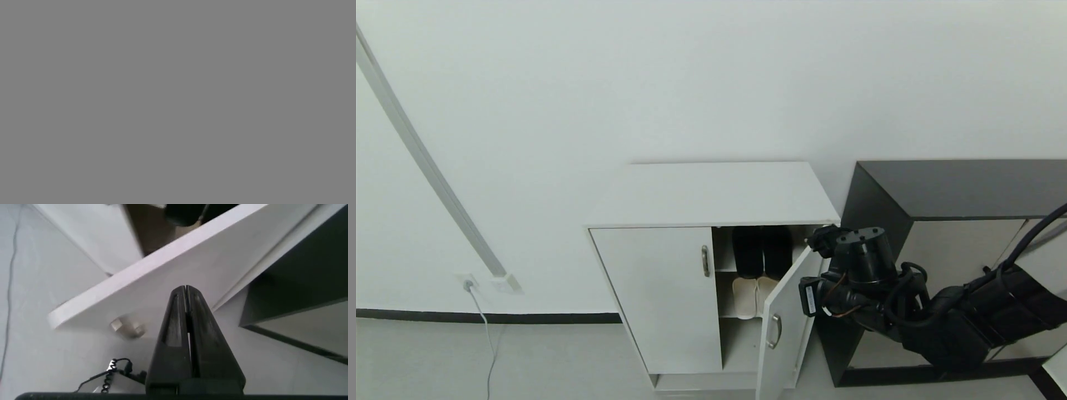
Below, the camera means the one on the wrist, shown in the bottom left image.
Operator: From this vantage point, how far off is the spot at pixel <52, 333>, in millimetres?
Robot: 854
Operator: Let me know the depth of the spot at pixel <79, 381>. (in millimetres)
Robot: 809
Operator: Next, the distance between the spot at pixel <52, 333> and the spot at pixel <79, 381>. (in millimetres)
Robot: 267
